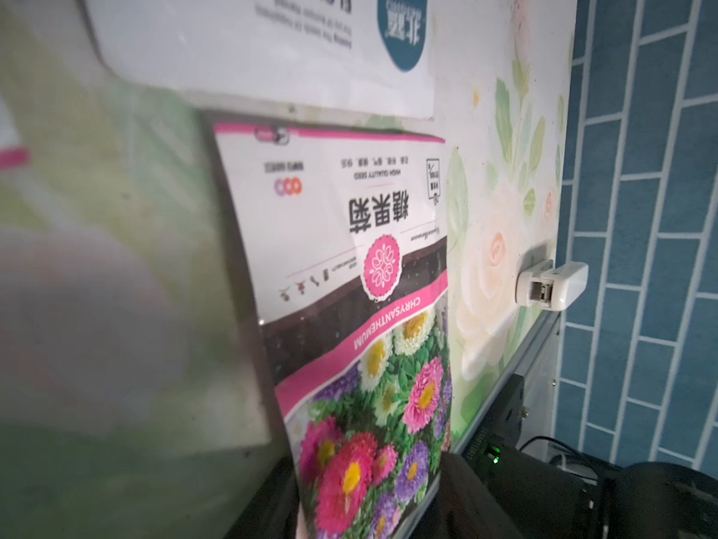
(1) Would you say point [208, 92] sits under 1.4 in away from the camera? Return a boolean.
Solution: False
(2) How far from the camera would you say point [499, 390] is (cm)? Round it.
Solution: Roughly 25 cm.
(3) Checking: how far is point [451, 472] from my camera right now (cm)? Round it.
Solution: Estimated at 8 cm.
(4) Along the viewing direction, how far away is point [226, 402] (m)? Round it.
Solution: 0.08 m or so.
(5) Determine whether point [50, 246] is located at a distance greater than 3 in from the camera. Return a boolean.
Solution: False
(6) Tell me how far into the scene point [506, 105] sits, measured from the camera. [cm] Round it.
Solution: It's about 20 cm away.
